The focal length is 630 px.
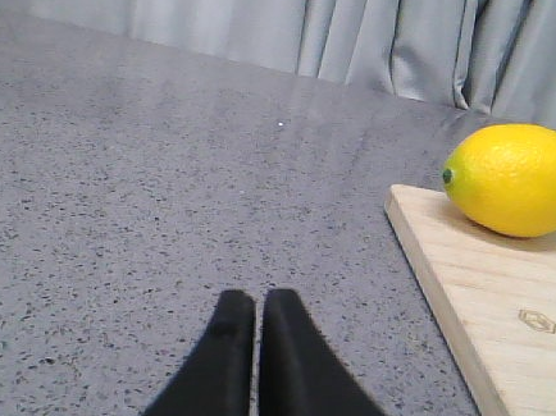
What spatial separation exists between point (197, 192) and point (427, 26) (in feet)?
1.387

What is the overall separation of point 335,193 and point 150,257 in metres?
0.162

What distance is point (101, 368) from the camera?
23.8cm

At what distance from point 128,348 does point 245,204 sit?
0.503 feet

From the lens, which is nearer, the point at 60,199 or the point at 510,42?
the point at 60,199

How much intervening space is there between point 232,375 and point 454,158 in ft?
1.004

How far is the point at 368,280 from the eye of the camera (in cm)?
33.7

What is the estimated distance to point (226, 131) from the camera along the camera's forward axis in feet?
1.627

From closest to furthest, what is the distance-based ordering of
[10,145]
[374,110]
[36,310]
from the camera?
[36,310] → [10,145] → [374,110]

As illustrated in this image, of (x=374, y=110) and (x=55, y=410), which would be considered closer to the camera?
(x=55, y=410)

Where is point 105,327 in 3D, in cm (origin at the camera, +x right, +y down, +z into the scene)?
(-6.9, 4.8, 25.8)

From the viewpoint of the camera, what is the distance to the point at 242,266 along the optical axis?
322 millimetres

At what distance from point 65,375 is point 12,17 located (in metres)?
0.549

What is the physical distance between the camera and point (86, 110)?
471 millimetres

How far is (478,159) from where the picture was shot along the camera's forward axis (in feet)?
1.164

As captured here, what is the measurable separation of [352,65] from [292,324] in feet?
2.132

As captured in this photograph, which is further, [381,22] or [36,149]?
[381,22]

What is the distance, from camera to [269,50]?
0.715 m

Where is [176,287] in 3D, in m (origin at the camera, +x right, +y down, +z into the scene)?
(-0.047, 0.036, 0.293)

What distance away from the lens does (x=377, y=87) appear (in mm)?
733

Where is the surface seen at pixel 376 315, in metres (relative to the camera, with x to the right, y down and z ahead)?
(0.047, 0.051, 0.309)

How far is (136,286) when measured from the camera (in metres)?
0.287

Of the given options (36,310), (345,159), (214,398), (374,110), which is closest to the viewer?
(214,398)
